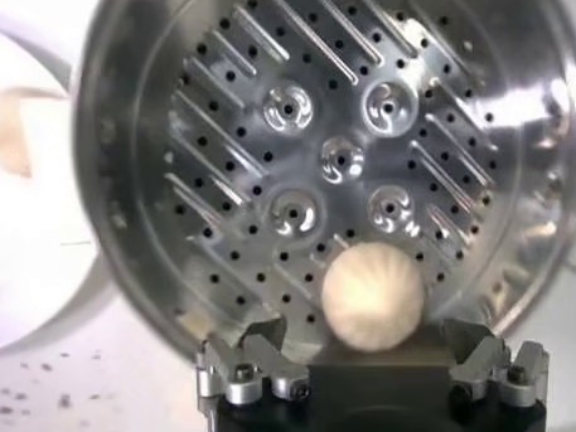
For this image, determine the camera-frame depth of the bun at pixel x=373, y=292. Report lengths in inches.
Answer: 10.8 inches
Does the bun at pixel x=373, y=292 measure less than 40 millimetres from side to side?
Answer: nope
